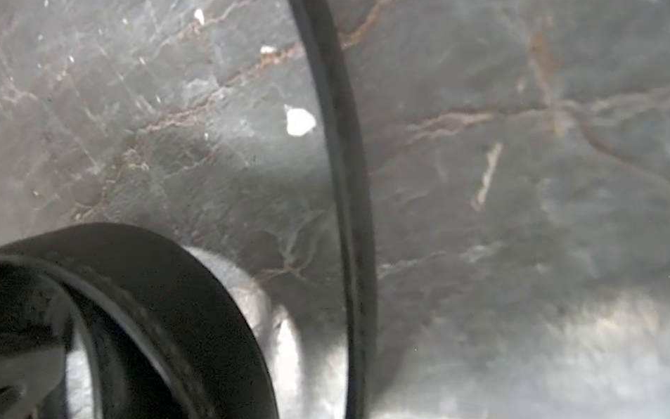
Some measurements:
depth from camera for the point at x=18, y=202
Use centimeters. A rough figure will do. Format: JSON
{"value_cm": 15}
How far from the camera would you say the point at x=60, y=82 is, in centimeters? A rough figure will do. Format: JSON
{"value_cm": 13}
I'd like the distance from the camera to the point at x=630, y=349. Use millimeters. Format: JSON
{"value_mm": 115}
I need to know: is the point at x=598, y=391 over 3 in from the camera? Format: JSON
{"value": true}
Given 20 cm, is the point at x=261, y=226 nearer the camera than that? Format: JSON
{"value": true}
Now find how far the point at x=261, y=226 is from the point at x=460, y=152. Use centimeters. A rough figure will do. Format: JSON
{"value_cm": 5}
